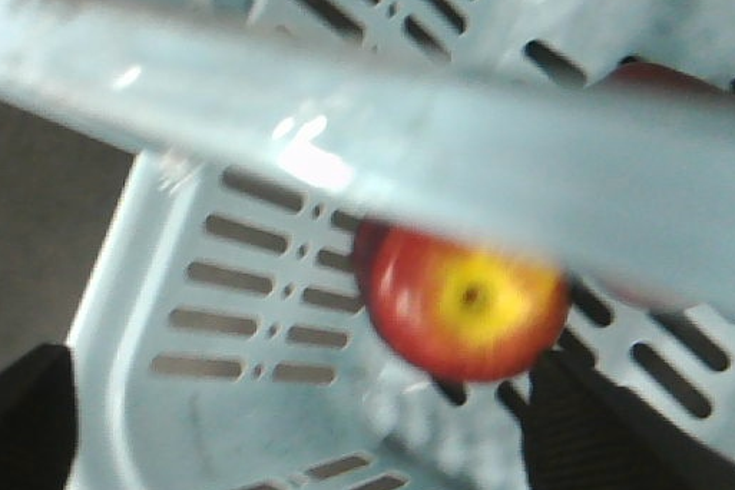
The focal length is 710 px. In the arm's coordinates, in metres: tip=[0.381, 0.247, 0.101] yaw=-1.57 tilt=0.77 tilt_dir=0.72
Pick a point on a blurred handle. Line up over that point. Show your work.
Blurred handle: pixel (323, 115)
Where the gripper would land: (525, 381)
Offset right in the image ≈ 0.021 m (measured in the arm's xy plane; from this camera angle, the point appears left of the landing spot)
Offset up in the image ≈ 0.037 m
Image right, in the arm's axes = (cos(yaw), sin(yaw)) = (cos(-1.57), sin(-1.57)) = (0.001, -1.000)
Image up, in the arm's axes = (-sin(yaw), cos(yaw)) = (1.000, 0.001)
Move = offset right × image right + offset up × image up = 0.021 × (0.001, -1.000) + 0.037 × (1.000, 0.001) = (0.037, -0.021) m
Goal = tip + move = (0.381, 0.247) + (0.037, -0.021) = (0.418, 0.226) m
Length of the move = √(0.037² + (-0.021)²) = 0.043 m
Lined up to begin with (within 0.02 m)? 0.043 ≥ 0.02, so no
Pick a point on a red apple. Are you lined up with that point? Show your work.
Red apple: pixel (463, 305)
Where the gripper would land: (525, 381)
Offset right in the image ≈ -0.014 m
Offset up in the image ≈ 0.023 m
Image right, in the arm's axes = (cos(yaw), sin(yaw)) = (cos(-1.57), sin(-1.57)) = (0.001, -1.000)
Image up, in the arm's axes = (-sin(yaw), cos(yaw)) = (1.000, 0.001)
Move = offset right × image right + offset up × image up = -0.014 × (0.001, -1.000) + 0.023 × (1.000, 0.001) = (0.023, 0.014) m
Goal = tip + move = (0.381, 0.247) + (0.023, 0.014) = (0.404, 0.261) m
Length of the move = √(0.023² + 0.014²) = 0.027 m
Lined up (within 0.02 m)? 0.027 ≥ 0.02, so no
